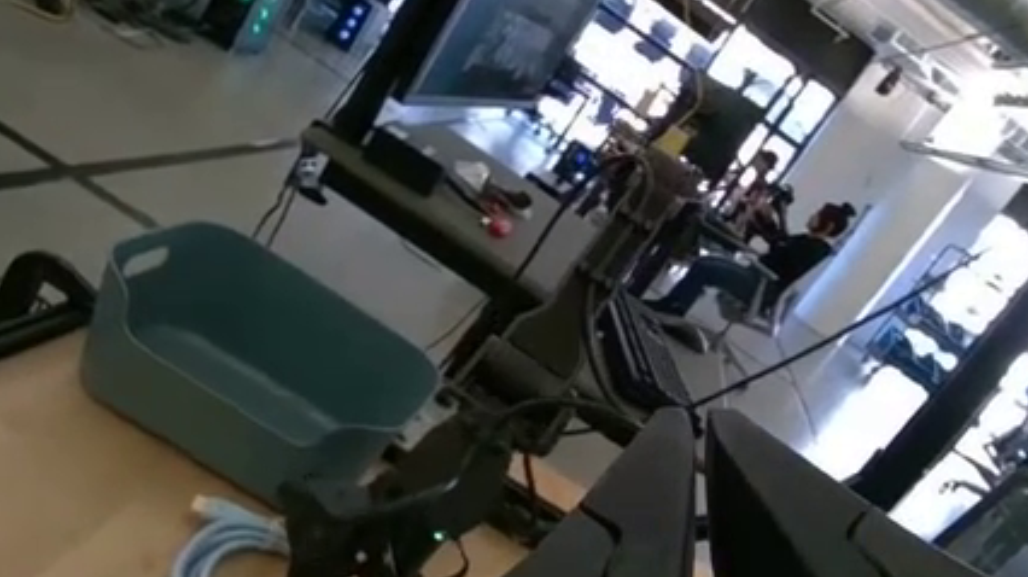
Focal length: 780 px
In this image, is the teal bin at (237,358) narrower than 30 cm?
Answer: yes
